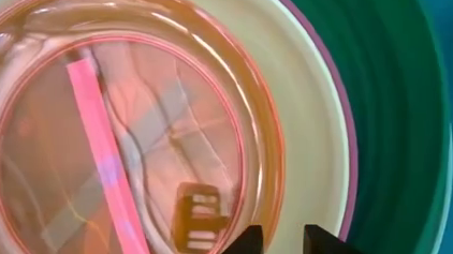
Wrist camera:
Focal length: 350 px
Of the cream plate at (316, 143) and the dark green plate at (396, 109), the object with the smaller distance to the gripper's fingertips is the cream plate.
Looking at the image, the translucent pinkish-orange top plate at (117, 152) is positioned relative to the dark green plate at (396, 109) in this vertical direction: down.
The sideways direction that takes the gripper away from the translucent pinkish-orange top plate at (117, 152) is right.
